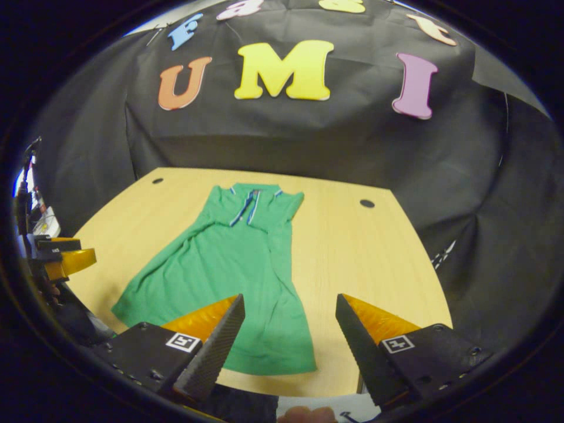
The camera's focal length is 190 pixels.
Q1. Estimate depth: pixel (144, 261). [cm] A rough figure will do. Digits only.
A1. 32

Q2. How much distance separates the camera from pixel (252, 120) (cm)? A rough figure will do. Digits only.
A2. 62

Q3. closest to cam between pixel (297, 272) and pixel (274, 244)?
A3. pixel (297, 272)

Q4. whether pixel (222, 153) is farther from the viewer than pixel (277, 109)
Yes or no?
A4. Yes

